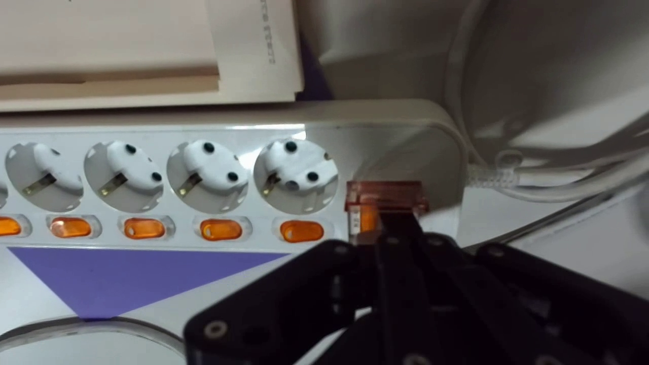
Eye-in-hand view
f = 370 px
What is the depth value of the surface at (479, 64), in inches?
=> 7.1
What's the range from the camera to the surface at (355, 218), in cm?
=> 17.7
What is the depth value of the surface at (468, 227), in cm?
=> 22.3
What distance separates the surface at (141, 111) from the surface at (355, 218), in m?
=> 0.115
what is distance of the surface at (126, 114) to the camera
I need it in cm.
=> 17.9
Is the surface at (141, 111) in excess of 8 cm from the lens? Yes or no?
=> Yes.
